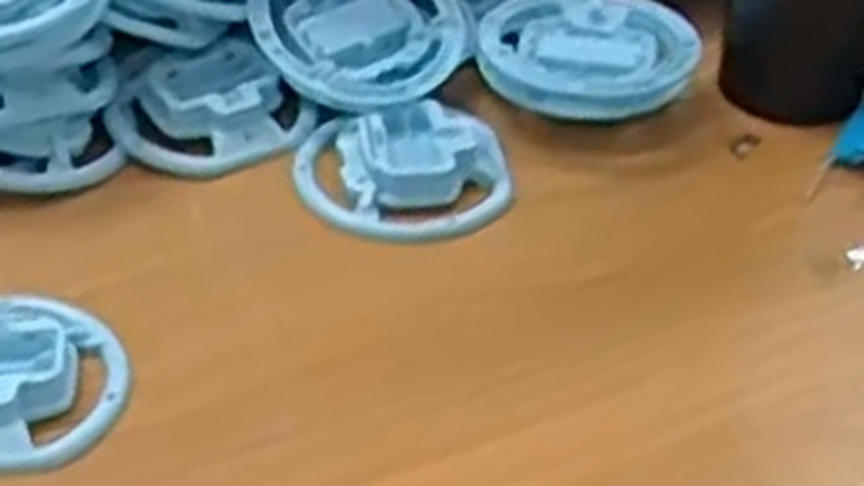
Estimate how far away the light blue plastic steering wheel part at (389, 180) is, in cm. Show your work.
Endpoints: (298, 197), (504, 153)
True size ≈ 9.8 cm
Apparent size = √((504 − 298)² + (197 − 153)²) = 211 px
Focal length ≈ 1560 px
Distance = focal length × true size ÷ apparent size = 1560 × 9.8 ÷ 211 = 72.5 cm
